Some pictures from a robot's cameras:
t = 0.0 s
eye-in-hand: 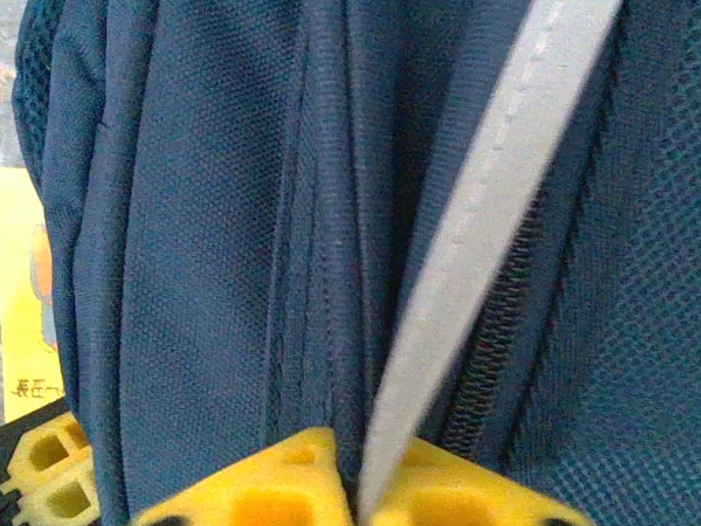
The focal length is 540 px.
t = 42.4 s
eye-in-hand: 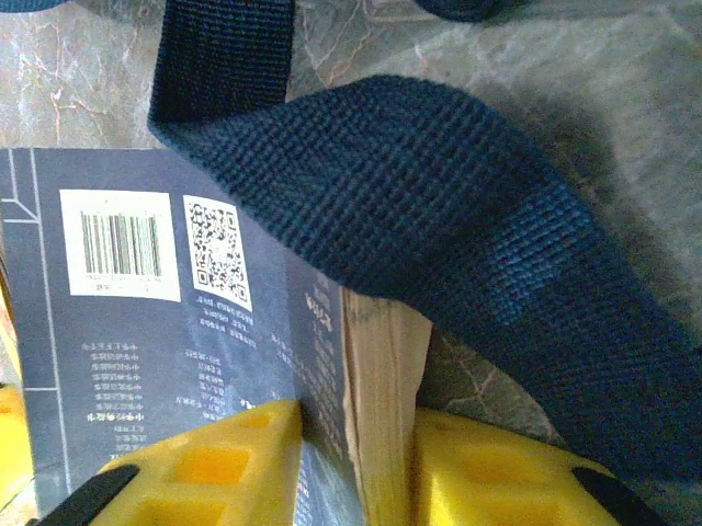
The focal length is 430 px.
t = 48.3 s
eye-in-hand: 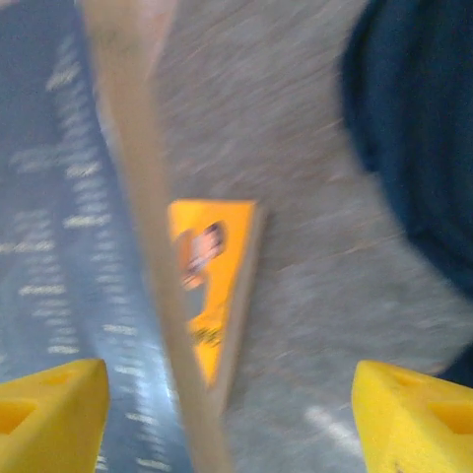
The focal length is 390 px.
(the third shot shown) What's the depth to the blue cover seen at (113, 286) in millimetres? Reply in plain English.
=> 110 millimeters.
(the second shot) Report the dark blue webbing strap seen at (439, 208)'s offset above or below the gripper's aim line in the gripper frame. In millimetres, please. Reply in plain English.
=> That's 53 millimeters up, gripper frame.
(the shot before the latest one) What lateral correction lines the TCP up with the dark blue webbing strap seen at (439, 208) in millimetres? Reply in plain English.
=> Maybe 11 millimeters to the right.
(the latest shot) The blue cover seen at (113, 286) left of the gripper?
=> Yep
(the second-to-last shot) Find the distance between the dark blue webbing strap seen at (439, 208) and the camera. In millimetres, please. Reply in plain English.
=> Maybe 60 millimeters.
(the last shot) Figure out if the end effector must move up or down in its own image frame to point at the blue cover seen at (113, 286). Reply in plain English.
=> In the picture, up.
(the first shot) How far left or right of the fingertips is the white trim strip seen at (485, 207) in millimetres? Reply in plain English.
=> About 13 millimeters to the right, I think.
